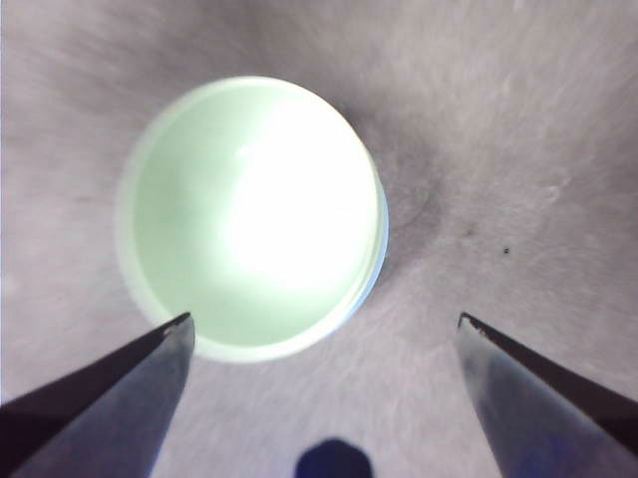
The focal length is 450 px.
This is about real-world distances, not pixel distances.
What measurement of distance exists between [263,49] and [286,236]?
14.2 centimetres

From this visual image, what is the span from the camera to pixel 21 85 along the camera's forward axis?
0.36m

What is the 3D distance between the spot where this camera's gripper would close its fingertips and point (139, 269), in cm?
14.7

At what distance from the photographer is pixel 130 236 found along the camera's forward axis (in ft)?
0.80

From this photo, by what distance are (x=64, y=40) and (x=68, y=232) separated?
6.14 inches

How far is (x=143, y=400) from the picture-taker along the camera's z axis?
99 millimetres

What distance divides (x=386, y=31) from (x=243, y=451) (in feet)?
0.98

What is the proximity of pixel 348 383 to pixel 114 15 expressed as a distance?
327mm

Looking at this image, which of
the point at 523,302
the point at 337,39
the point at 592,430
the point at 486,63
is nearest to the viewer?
the point at 592,430

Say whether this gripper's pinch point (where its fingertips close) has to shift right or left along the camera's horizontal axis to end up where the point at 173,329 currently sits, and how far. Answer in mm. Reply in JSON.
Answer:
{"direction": "left", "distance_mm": 39}

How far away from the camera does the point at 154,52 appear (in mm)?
339

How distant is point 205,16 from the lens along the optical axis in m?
0.34

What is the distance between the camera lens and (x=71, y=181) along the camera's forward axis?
1.115 feet

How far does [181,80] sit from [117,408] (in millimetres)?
293

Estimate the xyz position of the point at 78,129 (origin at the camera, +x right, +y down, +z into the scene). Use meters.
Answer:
(-0.190, -0.082, 0.345)

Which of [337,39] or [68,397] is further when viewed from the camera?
[337,39]

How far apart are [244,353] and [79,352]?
0.17 meters

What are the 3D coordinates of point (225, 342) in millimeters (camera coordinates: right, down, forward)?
(-52, 54, 231)

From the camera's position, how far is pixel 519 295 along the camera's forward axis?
273mm

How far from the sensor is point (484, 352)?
0.11 m

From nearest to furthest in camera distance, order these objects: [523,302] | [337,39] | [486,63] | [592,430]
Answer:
1. [592,430]
2. [523,302]
3. [486,63]
4. [337,39]

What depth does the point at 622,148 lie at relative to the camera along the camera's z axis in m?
0.27

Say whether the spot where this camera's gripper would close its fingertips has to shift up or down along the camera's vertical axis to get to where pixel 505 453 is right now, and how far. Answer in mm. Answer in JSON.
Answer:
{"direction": "down", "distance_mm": 25}

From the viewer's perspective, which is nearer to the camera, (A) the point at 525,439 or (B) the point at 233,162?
(A) the point at 525,439

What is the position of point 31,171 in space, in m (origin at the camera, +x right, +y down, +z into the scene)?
(-0.227, -0.051, 0.347)

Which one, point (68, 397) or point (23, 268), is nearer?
point (68, 397)

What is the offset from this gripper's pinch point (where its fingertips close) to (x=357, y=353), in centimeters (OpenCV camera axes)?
(2.0, 4.8, 15.4)
